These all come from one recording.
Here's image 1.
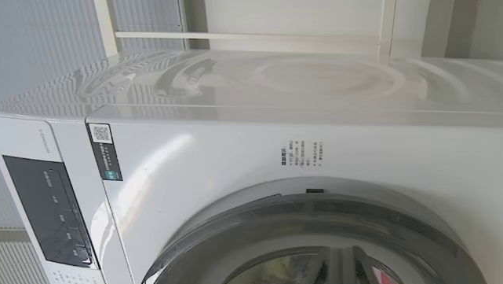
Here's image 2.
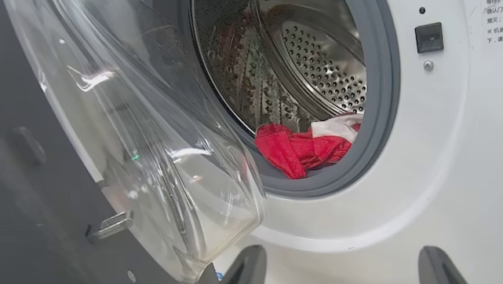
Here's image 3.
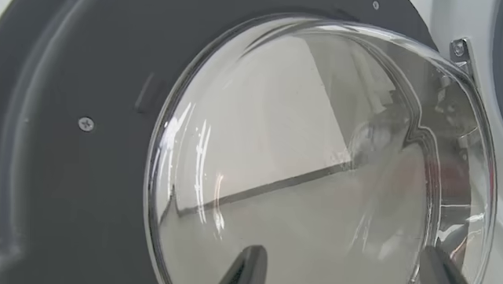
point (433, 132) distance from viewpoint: 11 inches
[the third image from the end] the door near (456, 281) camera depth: 15 inches
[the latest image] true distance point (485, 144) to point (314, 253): 6 inches
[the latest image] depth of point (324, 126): 11 inches
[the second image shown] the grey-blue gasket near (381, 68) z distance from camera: 13 inches
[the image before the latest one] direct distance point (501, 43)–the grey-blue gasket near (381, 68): 4 inches
